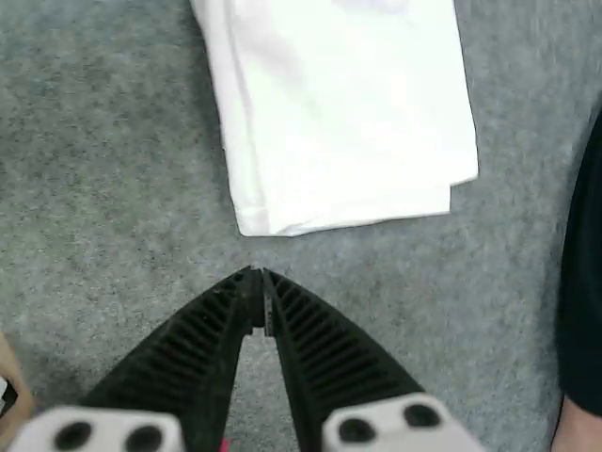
From the viewpoint of this photo, the white shirt at (339, 113) is 25.5 centimeters away.
The point at (484, 246) appears at a camera distance of 31.5 centimeters.
The camera sees the point at (477, 265) at a depth of 31.8 centimeters.
The estimated depth of the point at (227, 99) from the camera is 23.5 centimeters.
The point at (513, 121) is at a depth of 29.1 centimeters.
The point at (259, 75) appears at a camera distance of 23.5 centimeters.
The estimated depth of the point at (146, 318) from the camera is 26.8 centimeters.
The image puts the point at (488, 171) at a depth of 29.8 centimeters.
